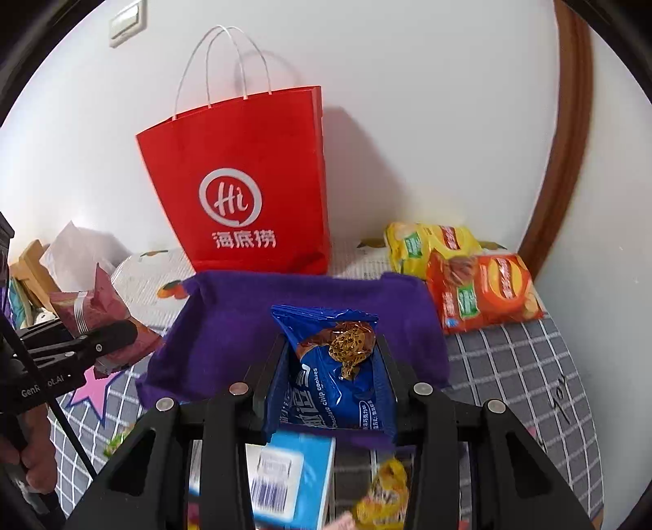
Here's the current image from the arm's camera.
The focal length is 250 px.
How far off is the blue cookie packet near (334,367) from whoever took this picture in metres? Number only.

0.101

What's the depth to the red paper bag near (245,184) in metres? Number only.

0.263

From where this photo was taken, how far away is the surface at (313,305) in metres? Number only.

0.340

